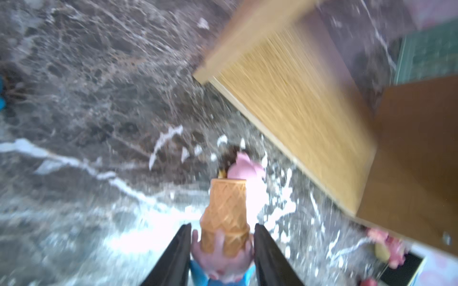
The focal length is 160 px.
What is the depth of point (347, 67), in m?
0.262
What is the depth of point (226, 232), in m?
0.080
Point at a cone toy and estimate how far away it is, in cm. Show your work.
Position in the image: (225, 215)
Opposite edges: (201, 218), (246, 218)
Span in pixels = 246 − 201 = 45 px
Actual span ≈ 2.5 cm
Distance = focal length × actual span / span in pixels = 160 × 2.5 / 45 = 8.9 cm
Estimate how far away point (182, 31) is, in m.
0.140
